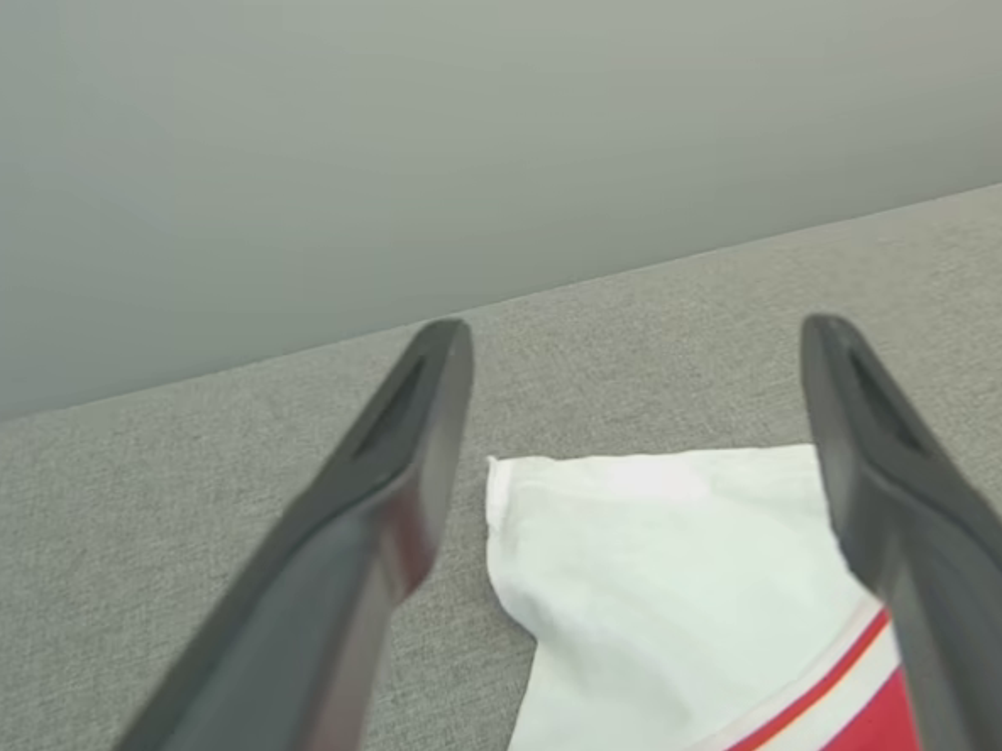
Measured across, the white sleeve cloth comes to 3.5 in.
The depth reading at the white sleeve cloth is 9.3 in.
